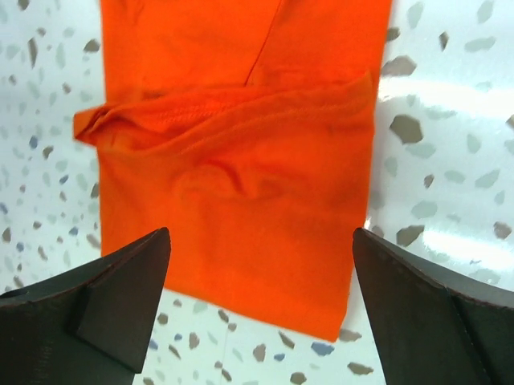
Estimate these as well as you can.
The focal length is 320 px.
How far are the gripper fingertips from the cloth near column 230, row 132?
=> about 9.9 centimeters
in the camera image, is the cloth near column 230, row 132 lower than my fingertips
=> no
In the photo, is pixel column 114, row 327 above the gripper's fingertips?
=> no
